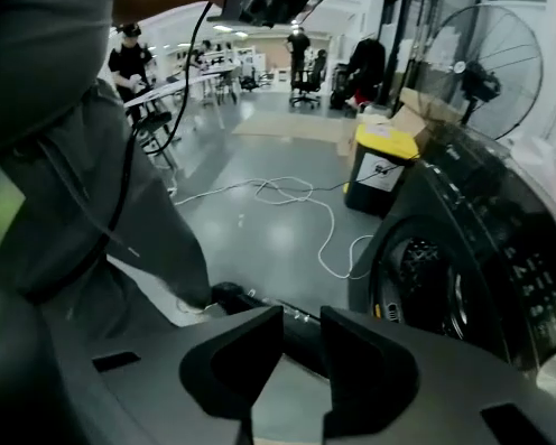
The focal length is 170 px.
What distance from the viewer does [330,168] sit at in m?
1.597

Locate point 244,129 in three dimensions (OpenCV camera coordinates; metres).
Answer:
(-0.500, -1.335, 2.307)

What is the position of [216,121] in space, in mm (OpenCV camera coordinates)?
(-1074, -1709, 2654)

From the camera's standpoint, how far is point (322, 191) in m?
1.385

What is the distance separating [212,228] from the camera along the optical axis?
1.190 meters

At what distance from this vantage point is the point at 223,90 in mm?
3846

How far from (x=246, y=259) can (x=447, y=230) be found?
971 mm

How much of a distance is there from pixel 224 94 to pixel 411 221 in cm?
543.0

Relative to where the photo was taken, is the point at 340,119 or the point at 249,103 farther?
the point at 249,103

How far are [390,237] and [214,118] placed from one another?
11.150 ft

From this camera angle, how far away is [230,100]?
146.90 inches

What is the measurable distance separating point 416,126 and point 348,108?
270.9 centimetres

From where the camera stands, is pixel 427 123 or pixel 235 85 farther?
pixel 235 85

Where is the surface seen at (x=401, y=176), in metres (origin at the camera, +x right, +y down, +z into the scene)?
(0.725, -0.283, 0.836)

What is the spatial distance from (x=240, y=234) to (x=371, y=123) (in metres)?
1.189

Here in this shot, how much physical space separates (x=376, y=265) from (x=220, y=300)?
742 mm

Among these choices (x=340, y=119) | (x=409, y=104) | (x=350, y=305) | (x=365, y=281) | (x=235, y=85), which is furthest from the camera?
(x=235, y=85)

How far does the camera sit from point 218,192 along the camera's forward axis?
4.687 ft

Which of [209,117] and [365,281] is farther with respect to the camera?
[209,117]

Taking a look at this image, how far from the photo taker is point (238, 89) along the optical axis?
3.959 metres

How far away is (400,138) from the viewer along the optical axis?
2.706 ft

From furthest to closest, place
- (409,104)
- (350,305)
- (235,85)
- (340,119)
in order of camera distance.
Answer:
(235,85)
(340,119)
(409,104)
(350,305)

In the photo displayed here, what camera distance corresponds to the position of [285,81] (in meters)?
4.863
